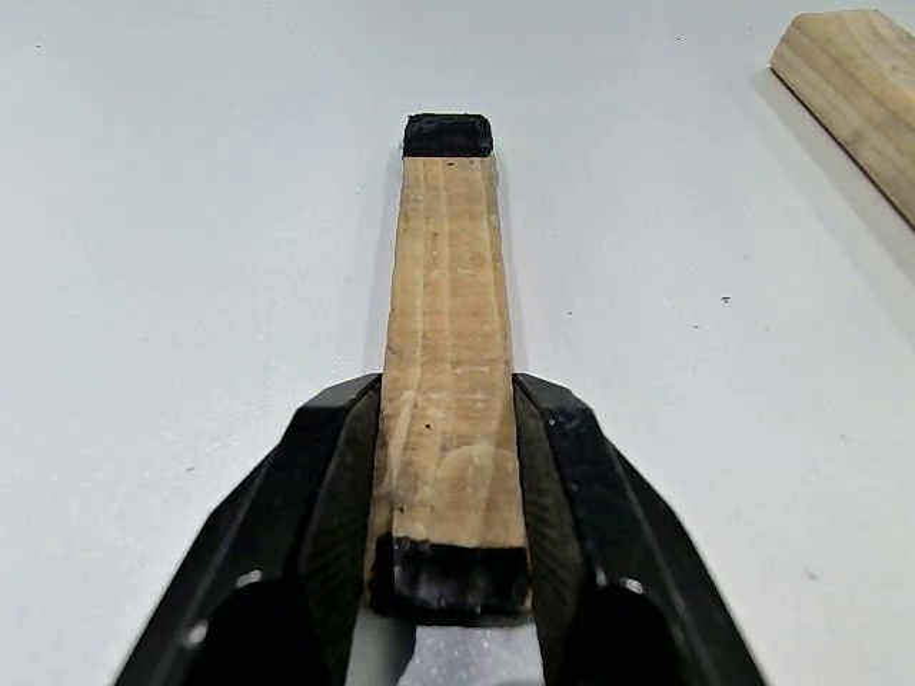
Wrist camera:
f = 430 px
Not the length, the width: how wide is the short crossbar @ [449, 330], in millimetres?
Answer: About 29 millimetres across.
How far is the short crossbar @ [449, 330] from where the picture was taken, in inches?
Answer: Its depth is about 4.1 inches.
